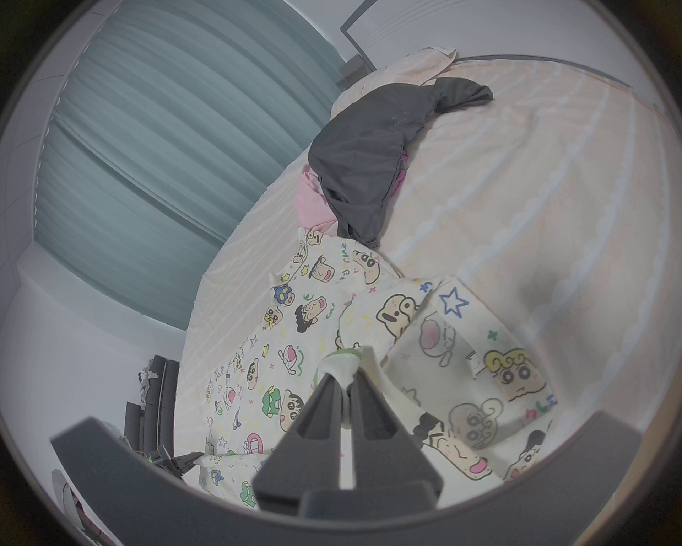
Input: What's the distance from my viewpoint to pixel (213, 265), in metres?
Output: 1.124 m
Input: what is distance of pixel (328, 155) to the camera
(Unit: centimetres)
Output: 30.2 cm
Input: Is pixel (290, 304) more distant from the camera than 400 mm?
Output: No
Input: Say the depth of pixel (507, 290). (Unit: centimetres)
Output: 12.2 cm
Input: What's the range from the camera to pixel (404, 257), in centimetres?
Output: 20.9 cm
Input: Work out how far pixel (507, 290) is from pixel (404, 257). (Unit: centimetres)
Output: 11.4 cm
